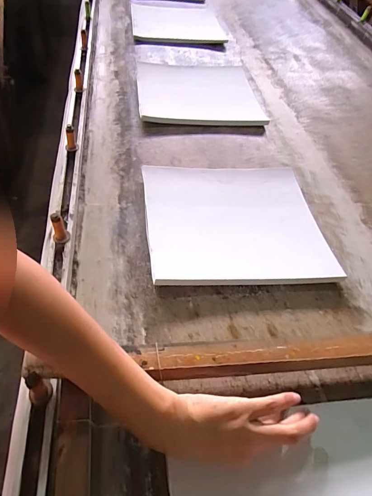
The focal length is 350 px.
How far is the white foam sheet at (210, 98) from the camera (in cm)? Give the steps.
Endpoints: (138, 108), (265, 113)
Actual span ≈ 29.5 cm
Span in pixels = √((265 - 138)² + (113 - 108)²) = 127 px
Distance from the camera = focal length × actual span / span in pixels = 350 × 29.5 / 127 = 81.3 cm
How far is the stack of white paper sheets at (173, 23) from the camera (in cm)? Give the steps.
Endpoints: (131, 23), (223, 29)
Actual span ≈ 28.5 cm
Span in pixels = √((223 - 131)² + (29 - 23)²) = 92 px
Distance from the camera = focal length × actual span / span in pixels = 350 × 28.5 / 92 = 108.4 cm
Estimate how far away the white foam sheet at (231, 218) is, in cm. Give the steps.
Endpoints: (150, 266), (342, 267)
Actual span ≈ 30.1 cm
Span in pixels = √((342 - 150)² + (267 - 266)²) = 192 px
Distance from the camera = focal length × actual span / span in pixels = 350 × 30.1 / 192 = 54.9 cm
